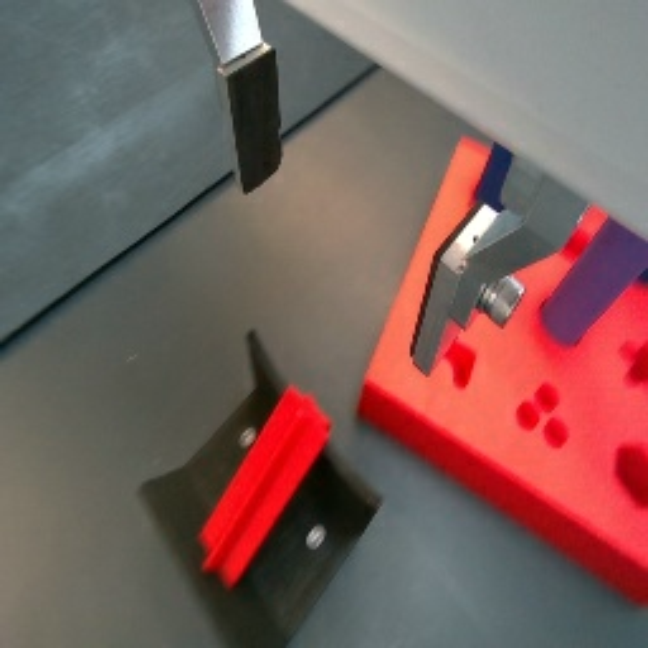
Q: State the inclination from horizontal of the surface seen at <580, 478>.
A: about 0°
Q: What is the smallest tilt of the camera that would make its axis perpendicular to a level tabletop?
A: about 31°
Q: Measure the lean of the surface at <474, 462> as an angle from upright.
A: about 1°
